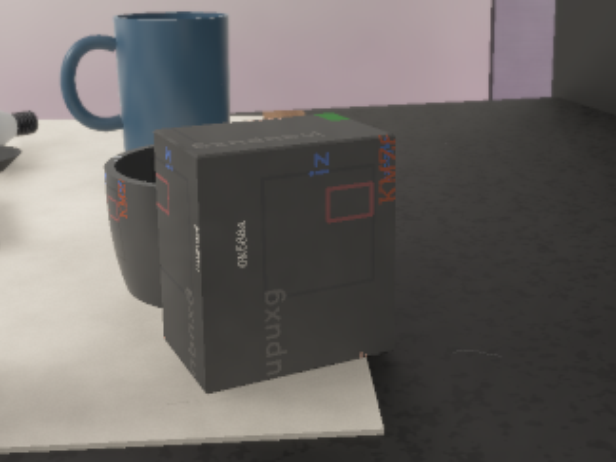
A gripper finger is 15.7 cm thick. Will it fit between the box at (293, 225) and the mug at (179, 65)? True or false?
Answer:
True.
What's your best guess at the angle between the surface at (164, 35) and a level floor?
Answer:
89 deg.
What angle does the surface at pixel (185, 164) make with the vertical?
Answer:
1 deg.
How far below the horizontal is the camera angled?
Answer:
18 deg.
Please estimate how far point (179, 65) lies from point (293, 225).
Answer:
31.6 cm.
